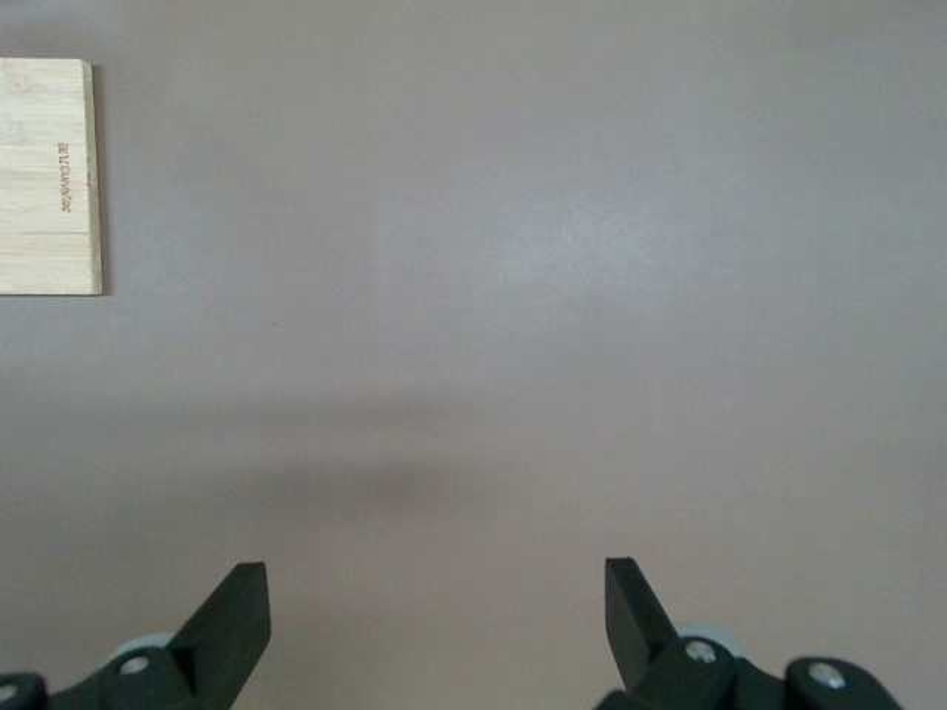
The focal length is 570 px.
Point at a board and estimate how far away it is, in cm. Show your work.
Location: (51, 250)
Edge pixels: (51, 59), (51, 293)
Size in the image = 293 - 59 = 234 px
Actual size ≈ 23.5 cm
Depth = focal length · actual size / size in the image = 570 · 23.5 / 234 = 57.2 cm
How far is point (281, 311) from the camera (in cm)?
61.0
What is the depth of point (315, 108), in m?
0.591
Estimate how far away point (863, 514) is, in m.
0.621
